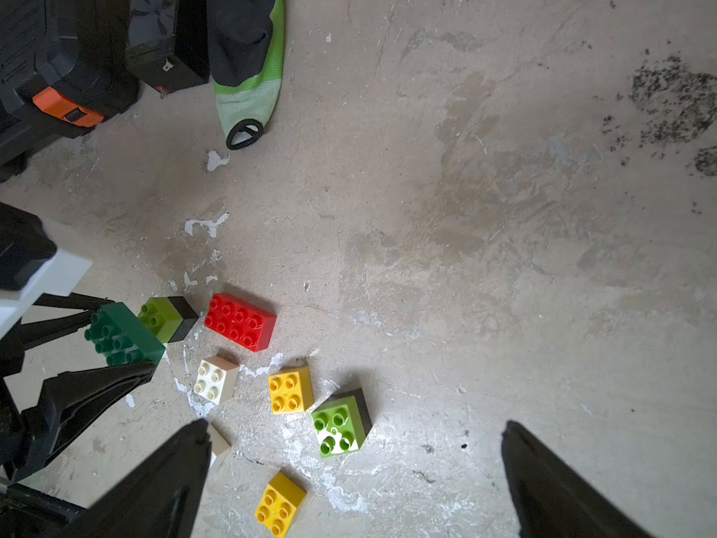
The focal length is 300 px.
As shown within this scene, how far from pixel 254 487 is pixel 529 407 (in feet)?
0.83

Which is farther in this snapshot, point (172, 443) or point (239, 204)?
point (239, 204)

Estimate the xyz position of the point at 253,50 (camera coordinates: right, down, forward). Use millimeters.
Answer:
(-103, -199, 293)

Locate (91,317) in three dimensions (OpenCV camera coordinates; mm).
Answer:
(-220, 37, 242)

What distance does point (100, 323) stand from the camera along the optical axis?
24.1cm

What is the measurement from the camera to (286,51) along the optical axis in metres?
0.30

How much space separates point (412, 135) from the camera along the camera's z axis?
0.26m

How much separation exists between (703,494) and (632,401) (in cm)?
5.9

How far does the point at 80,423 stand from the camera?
0.20m

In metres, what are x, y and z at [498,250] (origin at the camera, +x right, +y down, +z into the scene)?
(0.108, -0.013, 0.237)

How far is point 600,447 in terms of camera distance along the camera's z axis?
0.21 m

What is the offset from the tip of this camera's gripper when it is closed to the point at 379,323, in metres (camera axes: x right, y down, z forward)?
(0.020, -0.007, 0.166)

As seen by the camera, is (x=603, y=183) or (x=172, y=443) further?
(x=603, y=183)

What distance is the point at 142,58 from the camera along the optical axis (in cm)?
29.8

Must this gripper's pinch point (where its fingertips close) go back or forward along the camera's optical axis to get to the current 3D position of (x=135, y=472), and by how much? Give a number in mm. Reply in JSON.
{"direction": "back", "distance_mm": 24}

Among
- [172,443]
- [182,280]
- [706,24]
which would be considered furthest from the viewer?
[182,280]

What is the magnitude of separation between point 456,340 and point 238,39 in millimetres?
342

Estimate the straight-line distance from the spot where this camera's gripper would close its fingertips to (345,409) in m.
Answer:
0.14

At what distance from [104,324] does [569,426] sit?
0.36m

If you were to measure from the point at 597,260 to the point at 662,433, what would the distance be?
0.11 m

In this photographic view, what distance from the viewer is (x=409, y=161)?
26.1 centimetres

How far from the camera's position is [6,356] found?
173 millimetres

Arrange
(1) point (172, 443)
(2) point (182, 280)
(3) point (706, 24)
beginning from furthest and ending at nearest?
(2) point (182, 280)
(3) point (706, 24)
(1) point (172, 443)

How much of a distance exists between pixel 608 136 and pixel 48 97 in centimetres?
53.2

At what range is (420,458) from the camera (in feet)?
0.81

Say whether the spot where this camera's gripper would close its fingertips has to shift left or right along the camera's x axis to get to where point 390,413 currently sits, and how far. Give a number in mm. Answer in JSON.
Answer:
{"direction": "right", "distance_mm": 29}
